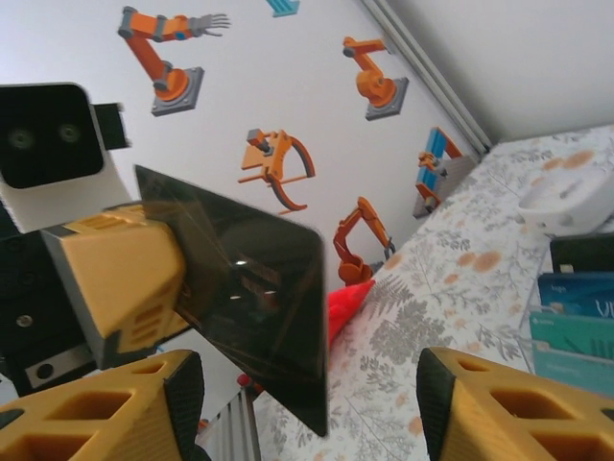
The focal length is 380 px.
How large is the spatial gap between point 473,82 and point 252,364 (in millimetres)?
860

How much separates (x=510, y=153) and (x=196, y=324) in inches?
28.76

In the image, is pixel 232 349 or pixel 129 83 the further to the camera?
pixel 129 83

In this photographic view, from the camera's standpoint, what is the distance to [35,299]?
154mm

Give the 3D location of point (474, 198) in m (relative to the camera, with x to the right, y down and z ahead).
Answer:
(0.299, -0.056, 0.676)

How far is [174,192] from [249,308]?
4.2 cm

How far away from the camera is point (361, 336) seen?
61.0 centimetres

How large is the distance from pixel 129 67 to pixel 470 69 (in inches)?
26.27

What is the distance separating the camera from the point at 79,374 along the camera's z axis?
164 millimetres

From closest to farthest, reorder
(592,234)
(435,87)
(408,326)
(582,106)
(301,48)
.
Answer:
(592,234) < (408,326) < (582,106) < (301,48) < (435,87)

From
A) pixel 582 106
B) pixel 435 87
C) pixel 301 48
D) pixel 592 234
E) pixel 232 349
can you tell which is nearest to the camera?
pixel 232 349

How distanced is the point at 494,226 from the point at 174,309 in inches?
21.54

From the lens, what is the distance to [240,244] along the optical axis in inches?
3.58

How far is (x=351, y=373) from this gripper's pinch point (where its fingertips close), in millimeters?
498

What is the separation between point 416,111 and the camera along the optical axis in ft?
2.672

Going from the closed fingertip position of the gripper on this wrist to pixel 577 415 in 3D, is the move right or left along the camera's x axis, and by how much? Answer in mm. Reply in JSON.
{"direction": "right", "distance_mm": 44}

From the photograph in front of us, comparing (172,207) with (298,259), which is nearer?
(298,259)

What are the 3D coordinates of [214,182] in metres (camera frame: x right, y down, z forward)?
(-0.181, -0.090, 0.730)

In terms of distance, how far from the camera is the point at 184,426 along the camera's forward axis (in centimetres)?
8.3

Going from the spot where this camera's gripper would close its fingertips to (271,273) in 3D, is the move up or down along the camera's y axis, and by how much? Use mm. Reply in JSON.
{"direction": "up", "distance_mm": 24}

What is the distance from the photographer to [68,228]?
0.448 feet

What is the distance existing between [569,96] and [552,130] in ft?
0.281

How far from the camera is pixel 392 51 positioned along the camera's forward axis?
787mm

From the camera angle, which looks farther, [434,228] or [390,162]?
[390,162]

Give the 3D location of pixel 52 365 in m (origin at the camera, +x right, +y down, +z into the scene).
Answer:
(-0.108, 0.057, 0.158)

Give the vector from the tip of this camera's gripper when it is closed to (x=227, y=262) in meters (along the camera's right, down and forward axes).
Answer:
(-0.021, -0.026, 0.005)

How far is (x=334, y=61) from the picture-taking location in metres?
0.763
